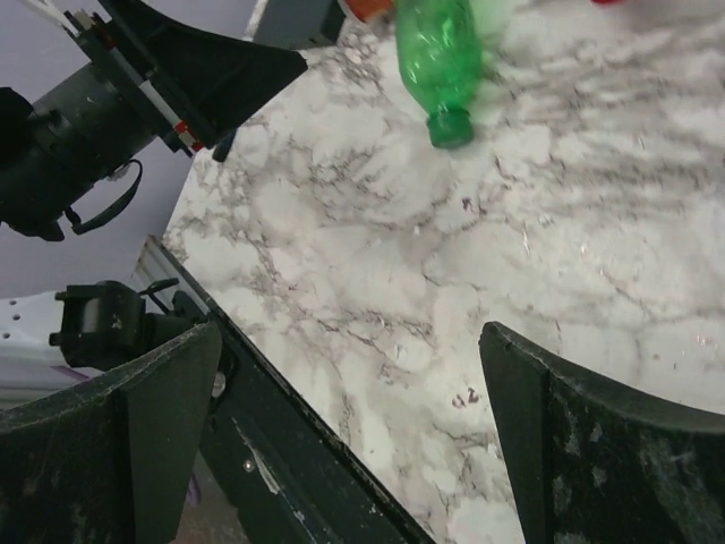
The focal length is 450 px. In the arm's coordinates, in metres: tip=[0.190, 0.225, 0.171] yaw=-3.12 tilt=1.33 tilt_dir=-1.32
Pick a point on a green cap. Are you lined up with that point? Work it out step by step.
Green cap: pixel (449, 125)
Where the gripper would land if lowered vertically: (544, 378)
Error right in the picture: about -0.026 m
Error up in the picture: about 0.179 m
Picture right, in the arm's axes = (cos(yaw), sin(yaw)) = (cos(-3.12), sin(-3.12)) = (-1.000, -0.022)
Picture up, in the arm's axes = (-sin(yaw), cos(yaw)) = (0.022, -1.000)
Move = error right * picture right + error up * picture up = -0.026 * (-1.000, -0.022) + 0.179 * (0.022, -1.000) = (0.030, -0.178) m
New position = tip + move = (0.190, 0.225) + (0.030, -0.178) = (0.220, 0.047) m
Length of the move = sqrt(0.030^2 + (-0.178)^2) = 0.181 m
Lined up (within 0.02 m)? 0.181 >= 0.02, so no
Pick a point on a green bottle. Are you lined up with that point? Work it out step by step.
Green bottle: pixel (438, 45)
Where the gripper would land if lowered vertically: (544, 378)
Error right in the picture: about -0.014 m
Error up in the picture: about 0.224 m
Picture right, in the arm's axes = (cos(yaw), sin(yaw)) = (cos(-3.12), sin(-3.12)) = (-1.000, -0.022)
Picture up, in the arm's axes = (-sin(yaw), cos(yaw)) = (0.022, -1.000)
Move = error right * picture right + error up * picture up = -0.014 * (-1.000, -0.022) + 0.224 * (0.022, -1.000) = (0.019, -0.224) m
New position = tip + move = (0.190, 0.225) + (0.019, -0.224) = (0.209, 0.001) m
Length of the move = sqrt(0.019^2 + (-0.224)^2) = 0.225 m
Lined up (within 0.02 m)? 0.225 >= 0.02, so no
